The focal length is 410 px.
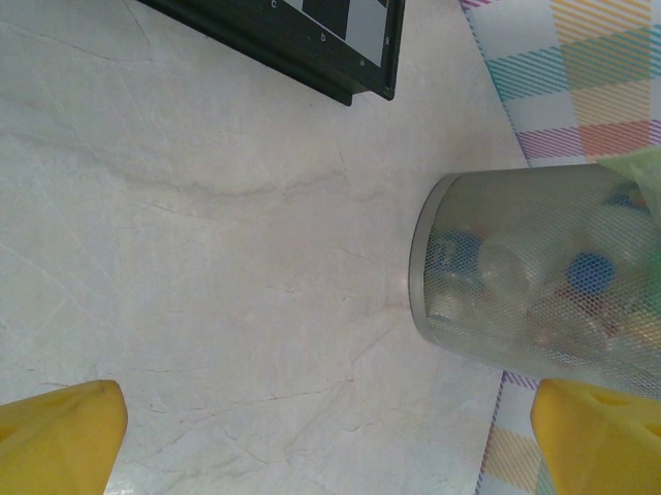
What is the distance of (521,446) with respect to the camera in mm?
746

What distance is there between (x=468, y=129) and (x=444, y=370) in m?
0.312

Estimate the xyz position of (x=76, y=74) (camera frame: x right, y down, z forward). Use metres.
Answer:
(-0.112, -0.079, 0.181)

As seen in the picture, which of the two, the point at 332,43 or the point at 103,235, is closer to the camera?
the point at 103,235

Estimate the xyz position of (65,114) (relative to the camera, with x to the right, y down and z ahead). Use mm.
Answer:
(-116, -60, 180)

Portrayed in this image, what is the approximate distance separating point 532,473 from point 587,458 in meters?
0.811

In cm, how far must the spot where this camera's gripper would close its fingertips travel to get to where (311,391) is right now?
25.2

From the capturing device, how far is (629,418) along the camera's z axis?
2.74 inches

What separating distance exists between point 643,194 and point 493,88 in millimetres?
297

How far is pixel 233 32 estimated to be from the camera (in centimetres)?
22.9

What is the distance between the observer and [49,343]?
0.606 ft

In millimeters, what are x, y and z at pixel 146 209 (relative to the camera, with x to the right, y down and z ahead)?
(-94, -20, 212)

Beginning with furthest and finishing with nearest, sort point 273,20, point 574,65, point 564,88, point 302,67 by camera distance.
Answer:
point 564,88 → point 574,65 → point 302,67 → point 273,20

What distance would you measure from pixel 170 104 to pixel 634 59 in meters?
0.545

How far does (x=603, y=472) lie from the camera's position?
7.1 cm

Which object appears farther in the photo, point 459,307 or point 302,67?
point 459,307

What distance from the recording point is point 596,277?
0.316 metres

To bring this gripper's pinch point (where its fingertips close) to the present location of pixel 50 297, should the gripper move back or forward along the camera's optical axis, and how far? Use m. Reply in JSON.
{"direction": "forward", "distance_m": 0.090}

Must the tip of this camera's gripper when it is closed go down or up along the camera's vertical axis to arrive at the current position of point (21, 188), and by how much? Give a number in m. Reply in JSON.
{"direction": "up", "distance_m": 0.061}

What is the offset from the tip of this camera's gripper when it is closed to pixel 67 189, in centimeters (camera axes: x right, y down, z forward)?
(-11.8, -6.2, 9.1)

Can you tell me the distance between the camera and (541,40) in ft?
1.615

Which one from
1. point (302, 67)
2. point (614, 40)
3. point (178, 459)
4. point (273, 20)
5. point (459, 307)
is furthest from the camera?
point (614, 40)

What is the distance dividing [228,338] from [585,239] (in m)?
0.289

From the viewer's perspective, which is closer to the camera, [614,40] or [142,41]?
[142,41]

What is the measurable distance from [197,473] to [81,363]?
112 millimetres

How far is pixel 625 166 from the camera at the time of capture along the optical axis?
0.339 m

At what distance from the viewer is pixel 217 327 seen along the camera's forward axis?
0.254m
